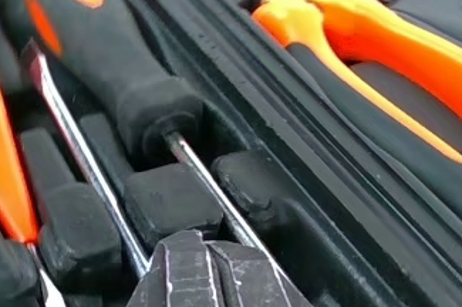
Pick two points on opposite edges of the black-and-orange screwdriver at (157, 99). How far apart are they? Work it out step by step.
Physical span ~ 2.2 cm
Edge pixels: (120, 131), (182, 79)
Span in pixels = sqrt((182 - 120)**2 + (131 - 79)**2) = 81 px
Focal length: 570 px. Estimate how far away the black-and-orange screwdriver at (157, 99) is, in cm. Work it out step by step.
Depth = focal length * physical span / span in pixels = 570 * 2.2 / 81 = 15.5 cm
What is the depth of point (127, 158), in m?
0.142
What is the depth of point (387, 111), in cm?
14.3
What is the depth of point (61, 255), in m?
0.117
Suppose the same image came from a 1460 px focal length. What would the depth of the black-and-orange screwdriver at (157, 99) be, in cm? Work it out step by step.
Depth = focal length * physical span / span in pixels = 1460 * 2.2 / 81 = 39.7 cm
